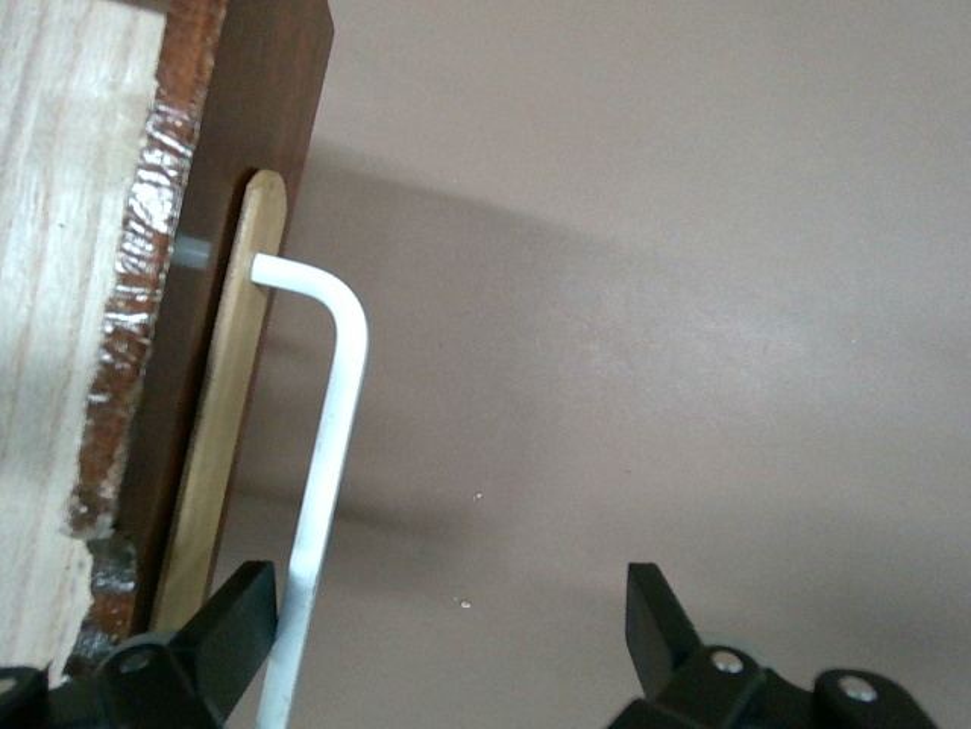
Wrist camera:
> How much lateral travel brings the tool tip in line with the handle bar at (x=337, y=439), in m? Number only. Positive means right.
-0.027
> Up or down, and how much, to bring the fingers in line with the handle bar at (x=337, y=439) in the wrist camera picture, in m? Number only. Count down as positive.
-0.047
